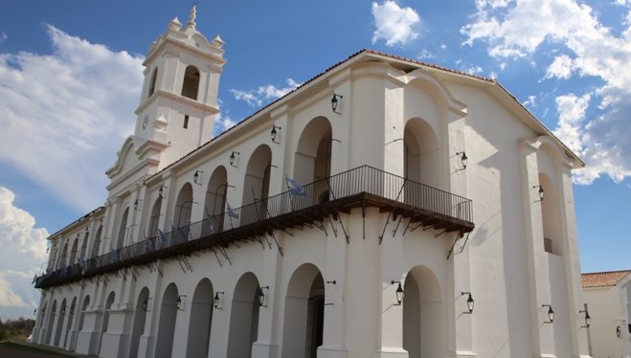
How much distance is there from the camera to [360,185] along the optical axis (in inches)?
523

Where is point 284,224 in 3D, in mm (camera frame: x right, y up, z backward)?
(-842, -1252, -14701)

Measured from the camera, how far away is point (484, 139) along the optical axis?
1784 cm

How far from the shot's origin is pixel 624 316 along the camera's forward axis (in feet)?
83.0

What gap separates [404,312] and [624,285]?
16.5 metres

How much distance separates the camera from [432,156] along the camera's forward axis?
16.0 meters

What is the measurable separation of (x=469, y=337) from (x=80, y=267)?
25.2 metres

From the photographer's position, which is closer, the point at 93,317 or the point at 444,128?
the point at 444,128

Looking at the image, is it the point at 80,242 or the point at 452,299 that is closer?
the point at 452,299

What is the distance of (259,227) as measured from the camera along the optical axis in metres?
15.6

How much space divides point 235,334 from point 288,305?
3.28m

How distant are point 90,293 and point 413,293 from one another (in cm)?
2116

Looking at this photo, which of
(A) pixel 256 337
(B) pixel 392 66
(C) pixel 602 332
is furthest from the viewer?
(C) pixel 602 332

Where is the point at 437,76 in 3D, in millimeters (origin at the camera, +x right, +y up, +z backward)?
(3777, 3197, -16473)

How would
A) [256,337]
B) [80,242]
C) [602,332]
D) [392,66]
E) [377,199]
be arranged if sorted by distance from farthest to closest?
[80,242], [602,332], [256,337], [392,66], [377,199]

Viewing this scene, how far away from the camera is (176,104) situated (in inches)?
1188

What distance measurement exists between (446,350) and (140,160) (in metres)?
19.5

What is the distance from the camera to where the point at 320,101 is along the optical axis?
1564 centimetres

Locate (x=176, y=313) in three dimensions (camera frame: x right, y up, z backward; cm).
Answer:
(-555, -538, -2145)

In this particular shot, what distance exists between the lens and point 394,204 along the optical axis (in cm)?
1289

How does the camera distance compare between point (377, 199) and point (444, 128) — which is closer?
point (377, 199)

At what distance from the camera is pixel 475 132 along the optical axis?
690 inches

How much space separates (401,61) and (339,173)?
12.5 ft
